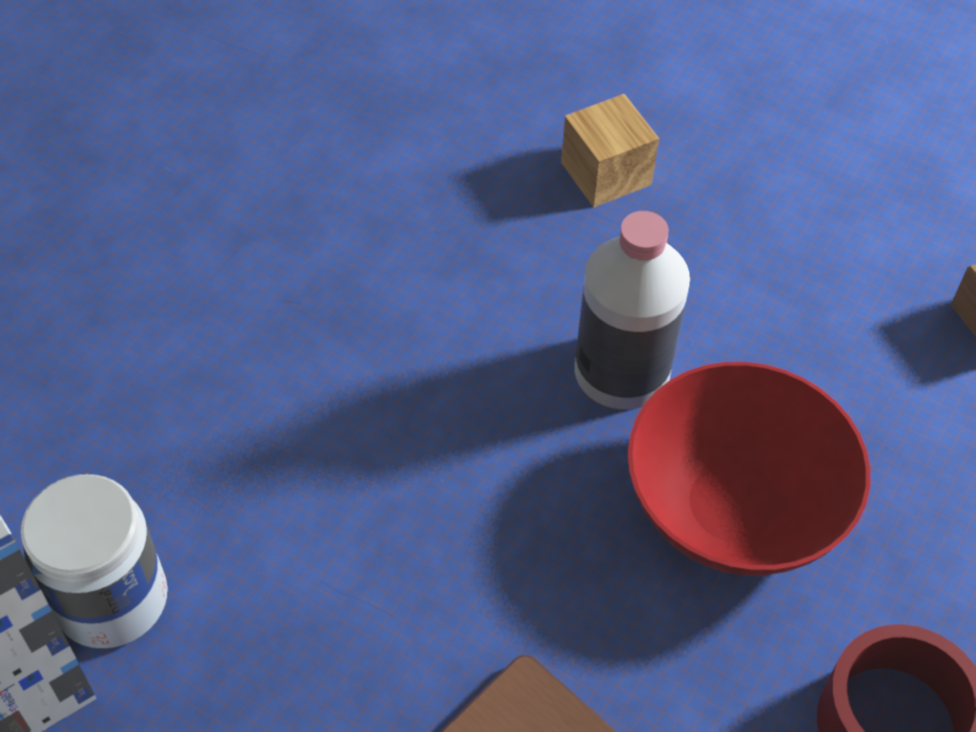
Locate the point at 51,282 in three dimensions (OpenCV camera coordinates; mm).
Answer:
(-324, -62, 1112)

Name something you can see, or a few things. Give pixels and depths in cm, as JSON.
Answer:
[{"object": "block", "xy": [609, 150], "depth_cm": 112.6}, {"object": "bowl", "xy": [748, 468], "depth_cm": 102.6}]

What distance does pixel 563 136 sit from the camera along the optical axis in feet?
3.816

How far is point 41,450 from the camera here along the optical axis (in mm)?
1029

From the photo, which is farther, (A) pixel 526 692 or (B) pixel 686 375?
(B) pixel 686 375

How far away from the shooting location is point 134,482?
1016 millimetres

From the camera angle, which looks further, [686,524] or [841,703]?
[686,524]

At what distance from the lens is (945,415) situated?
1058 millimetres

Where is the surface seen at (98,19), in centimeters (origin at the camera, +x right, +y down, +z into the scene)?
(-33.1, -29.5, 127.2)

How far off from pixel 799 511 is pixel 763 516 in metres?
0.024

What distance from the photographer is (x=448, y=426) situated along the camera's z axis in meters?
1.046

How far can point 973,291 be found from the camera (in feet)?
3.540

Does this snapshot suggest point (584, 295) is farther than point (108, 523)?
Yes

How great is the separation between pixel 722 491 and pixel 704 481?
14mm

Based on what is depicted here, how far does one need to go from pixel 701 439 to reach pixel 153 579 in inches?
14.87

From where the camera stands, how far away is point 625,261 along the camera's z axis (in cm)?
95.7

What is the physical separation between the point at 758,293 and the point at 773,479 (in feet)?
0.538

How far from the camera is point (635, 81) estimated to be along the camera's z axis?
1241 millimetres
